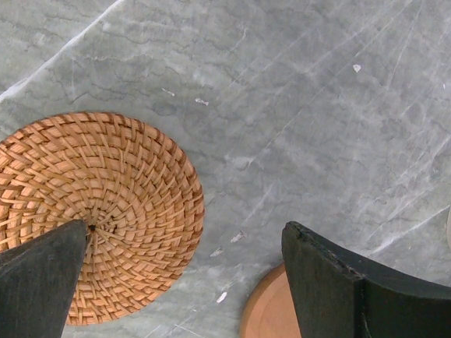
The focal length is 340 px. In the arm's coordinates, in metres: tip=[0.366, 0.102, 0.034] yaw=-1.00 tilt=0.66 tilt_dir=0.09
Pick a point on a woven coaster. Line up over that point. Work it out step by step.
Woven coaster: at (87, 167)
Going straight down, the gripper lands at: (170, 211)
Offset right in the image ≈ -0.038 m
Offset up in the image ≈ 0.027 m
Image right, in the arm's axes = (cos(yaw), sin(yaw)) = (cos(-1.00), sin(-1.00)) = (0.540, -0.841)
Image up, in the arm's axes = (-sin(yaw), cos(yaw)) = (0.841, 0.540)
Move = offset right · image right + offset up · image up = -0.038 · (0.540, -0.841) + 0.027 · (0.841, 0.540) = (0.002, 0.047) m
Target = tip + move = (0.366, 0.102) + (0.002, 0.047) = (0.368, 0.149) m
Length of the move = √(0.002² + 0.047²) = 0.047 m
Lined up to begin with (within 0.02 m)? 0.047 ≥ 0.02, so no
